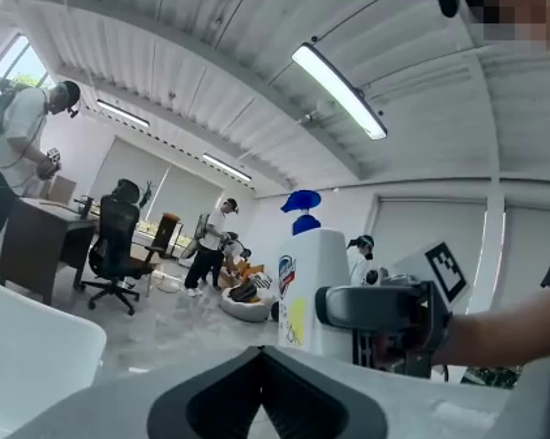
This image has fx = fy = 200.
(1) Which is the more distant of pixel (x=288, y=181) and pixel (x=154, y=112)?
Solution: Pixel (x=288, y=181).
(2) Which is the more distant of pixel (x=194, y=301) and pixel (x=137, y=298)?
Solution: Pixel (x=194, y=301).
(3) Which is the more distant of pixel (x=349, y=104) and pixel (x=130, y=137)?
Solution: Pixel (x=130, y=137).
